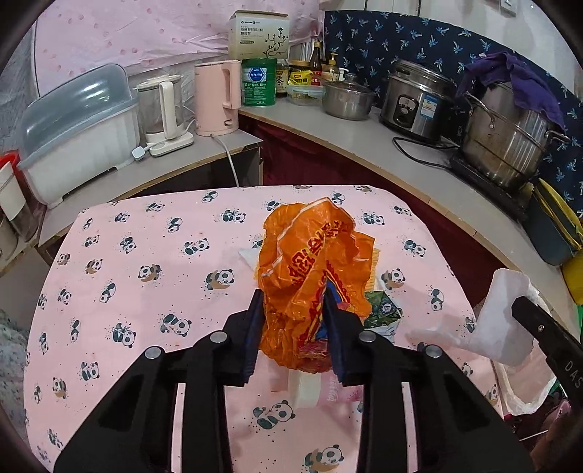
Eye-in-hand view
Operator: Depth of the spot at pixel column 348, row 182 from the viewer, in meters? Reply in plain English.
Robot: About 0.54 metres.
Operator: How far away does the spot at pixel column 319, row 126 sit from the point where this was shot, in meters? Reply in plain English.
Robot: 0.57 metres from the camera.
Operator: Which is closest to the camera between the spot at pixel column 383, row 254 and the spot at pixel column 361, row 303? Reply in plain English.
Robot: The spot at pixel column 361, row 303, I think.
Operator: Is the distance from the camera to the spot at pixel column 146, row 179 smaller than the distance from the camera to the spot at pixel column 363, row 242? (yes/no)
Robot: no
Operator: So how far away from us is the spot at pixel column 389, row 156 in this picture, in meters? Reply in plain English.
Robot: 0.48 metres from the camera.
